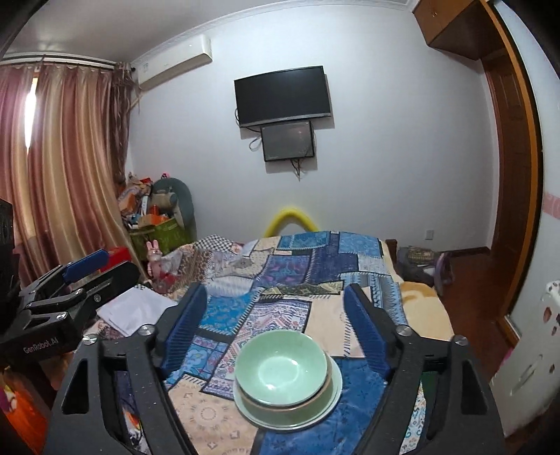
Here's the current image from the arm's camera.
What distance separates point 109,184 from the camera? Roughly is fine. Reply in plain English. -> The depth is 1.5 metres.
Estimate how far from the lens point 199,81 is. Roughly is fine. Reply in plain English. -> It's roughly 1.6 metres from the lens.
camera to the plates seen at 329,399 distance pls
Roughly is fine. Reply in plain English. -> Estimated at 0.3 metres.
Please give distance of point 159,72 from point 431,367. Roughly is fine. Reply in plain English. -> Roughly 2.5 metres.
What's the range from the camera to point 242,103? Roughly is fine. Reply in plain English. -> Around 1.5 metres.
What's the distance from my viewpoint to point 350,350? Roughly is fine. Reply in plain English. -> It's roughly 0.4 metres from the lens.
